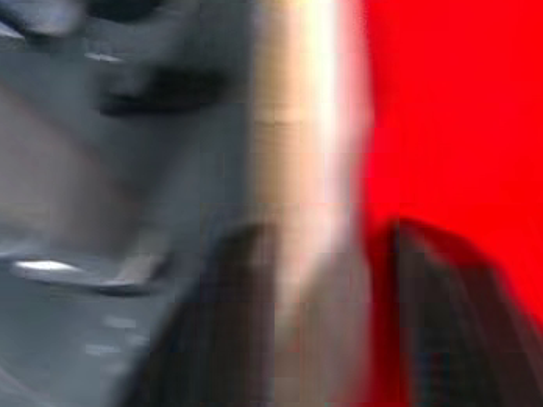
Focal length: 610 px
> Could you check which is nearer to the camera, the surface at (415, 258) or the surface at (50, 173)?
surface at (415, 258)
> how far apart the surface at (200, 393) and the surface at (487, 357)
(Unit: cm) Number only.
3.2
> What's the as-the-crow-flies distance from the surface at (415, 258) to the surface at (503, 217) (cm)? Number only.
2.3
> The surface at (200, 393) is less than 4cm from camera, true? Yes or no?
no
> How much distance separates the camera from the surface at (487, 357) (cm)? Number only.
6.7
> Tell me the distance from the viewpoint to the surface at (503, 217). (Unit: cm) Number only.
9.9
> Find the depth of the surface at (496, 74). (Unit: cm) Number only.
10.4
> Less than 5.9cm from the camera: is that where the surface at (535, 17) is? Yes or no?
no
